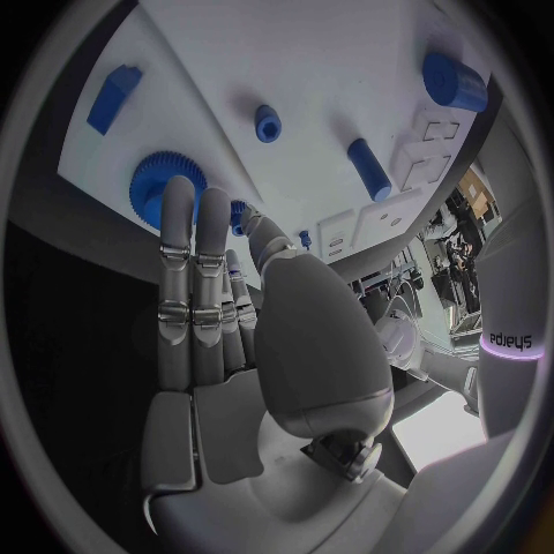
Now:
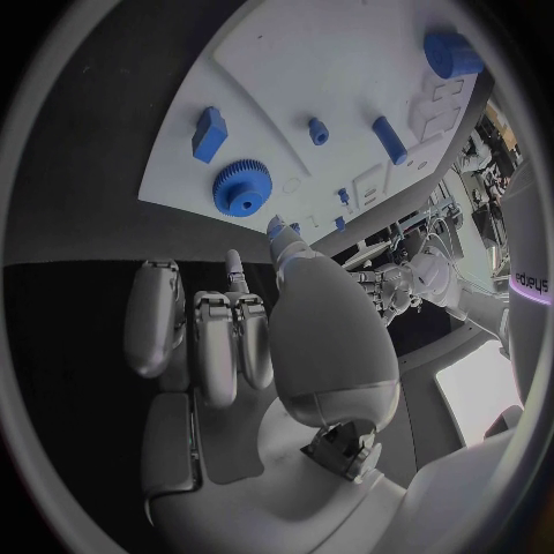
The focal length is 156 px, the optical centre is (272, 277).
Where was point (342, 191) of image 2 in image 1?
[304, 233]
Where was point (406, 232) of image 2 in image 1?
[367, 290]
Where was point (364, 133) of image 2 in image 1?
[335, 157]
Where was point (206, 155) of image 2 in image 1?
[100, 121]
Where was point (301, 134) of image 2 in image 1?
[244, 126]
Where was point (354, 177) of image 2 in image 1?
[320, 219]
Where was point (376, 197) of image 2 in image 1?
[342, 250]
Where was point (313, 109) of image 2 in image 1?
[264, 90]
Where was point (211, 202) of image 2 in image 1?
[133, 203]
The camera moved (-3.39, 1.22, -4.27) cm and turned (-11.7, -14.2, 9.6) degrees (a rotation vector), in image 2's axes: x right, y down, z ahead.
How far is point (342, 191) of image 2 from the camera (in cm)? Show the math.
In image 1: (304, 233)
Lens distortion: too large to triangulate
Depth ~ 21.4 cm
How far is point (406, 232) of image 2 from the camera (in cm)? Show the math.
In image 1: (367, 290)
Lens distortion: too large to triangulate
Depth ~ 116.3 cm
